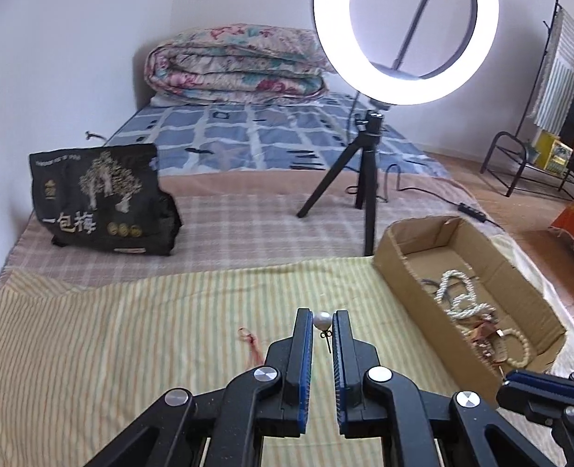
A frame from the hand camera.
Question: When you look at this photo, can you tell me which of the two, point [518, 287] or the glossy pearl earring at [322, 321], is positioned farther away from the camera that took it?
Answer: point [518, 287]

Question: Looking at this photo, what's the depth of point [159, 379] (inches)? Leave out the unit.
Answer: 9.0

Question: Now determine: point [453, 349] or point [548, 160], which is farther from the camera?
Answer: point [548, 160]

